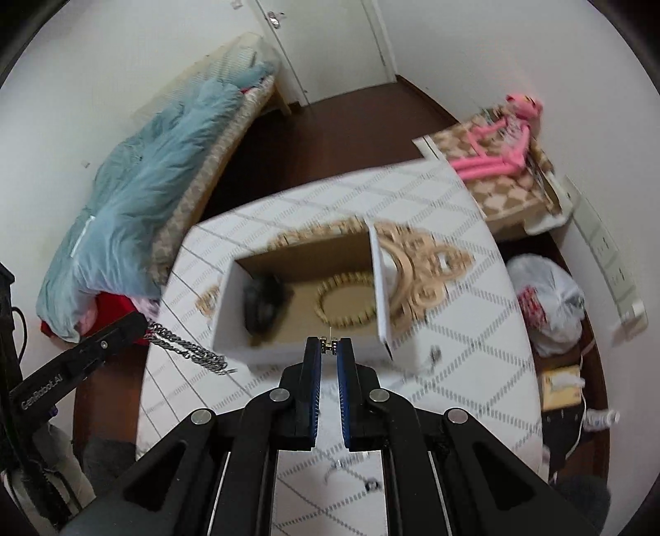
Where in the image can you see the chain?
(185,344)

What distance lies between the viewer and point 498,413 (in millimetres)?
177

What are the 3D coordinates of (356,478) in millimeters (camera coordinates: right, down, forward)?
(27, 192, 191)

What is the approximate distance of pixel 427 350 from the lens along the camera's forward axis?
0.237 metres

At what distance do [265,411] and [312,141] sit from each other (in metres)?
1.718

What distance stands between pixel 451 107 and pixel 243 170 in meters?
1.394

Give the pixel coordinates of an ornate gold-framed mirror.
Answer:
(420, 264)

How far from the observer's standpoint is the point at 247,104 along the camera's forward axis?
1.123 meters

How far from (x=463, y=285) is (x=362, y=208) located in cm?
18.9

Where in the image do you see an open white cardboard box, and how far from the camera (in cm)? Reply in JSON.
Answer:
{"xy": [231, 313], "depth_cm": 27.9}

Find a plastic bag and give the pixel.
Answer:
[552,301]

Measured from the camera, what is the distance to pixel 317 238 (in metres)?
0.271

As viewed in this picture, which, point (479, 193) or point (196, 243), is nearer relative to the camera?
point (196, 243)

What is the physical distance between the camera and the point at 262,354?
0.233m

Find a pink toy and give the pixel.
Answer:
(503, 140)

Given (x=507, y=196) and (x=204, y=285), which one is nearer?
(x=204, y=285)

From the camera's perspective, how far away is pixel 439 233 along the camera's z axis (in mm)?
302

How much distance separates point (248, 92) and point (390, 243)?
1583 millimetres

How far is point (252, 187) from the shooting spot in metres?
1.406

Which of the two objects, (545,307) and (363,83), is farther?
(363,83)

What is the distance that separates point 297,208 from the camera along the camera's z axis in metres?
0.420

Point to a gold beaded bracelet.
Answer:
(344, 303)

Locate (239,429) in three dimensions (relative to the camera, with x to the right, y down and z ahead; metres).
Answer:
(-0.026, 0.044, 0.062)
